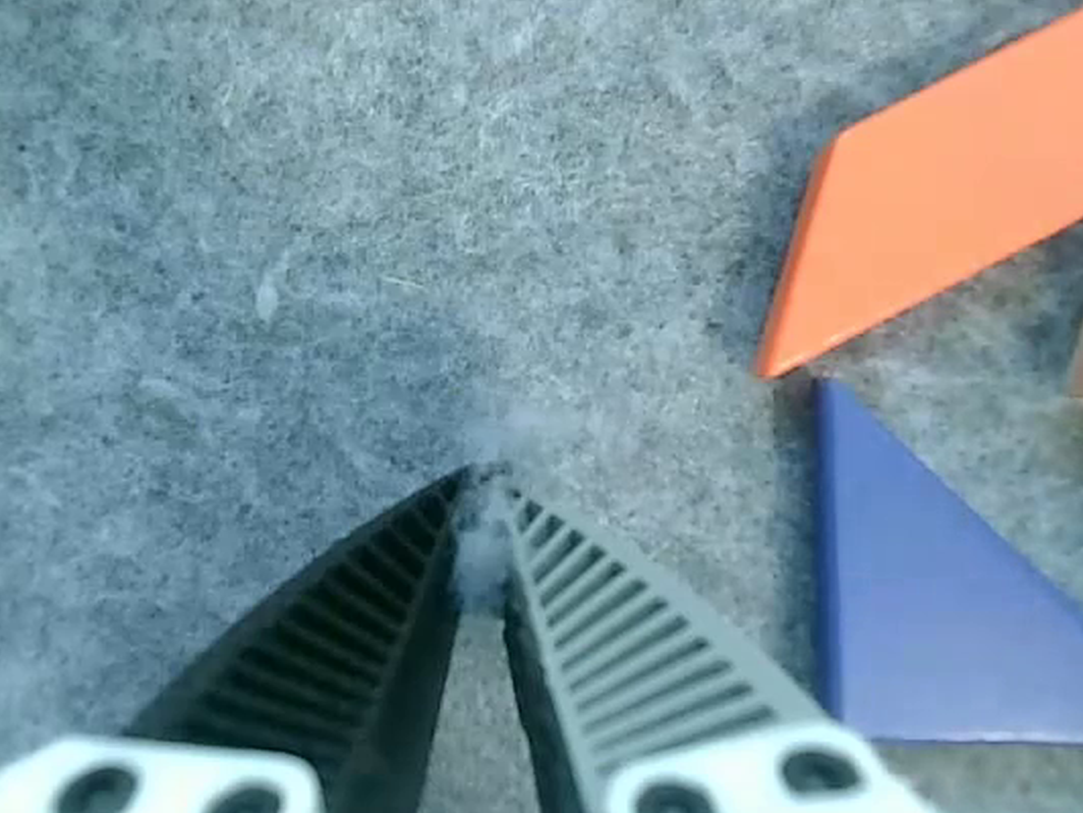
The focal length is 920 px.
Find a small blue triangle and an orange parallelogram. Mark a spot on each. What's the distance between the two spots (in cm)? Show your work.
Small blue triangle: pixel (949, 640), depth ≈ 11.7 cm
Orange parallelogram: pixel (986, 161), depth ≈ 12.1 cm
Difference in the image plane ≈ 6.2 cm
Depth difference = 12.1 - 11.7 = 0.4 cm
Total distance = sqrt(difference in the image plane^2 + depth difference^2) = sqrt(6.2^2 + 0.4^2) = 6.2 cm
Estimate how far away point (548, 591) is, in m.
0.101
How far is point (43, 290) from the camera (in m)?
0.138
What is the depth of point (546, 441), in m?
0.132
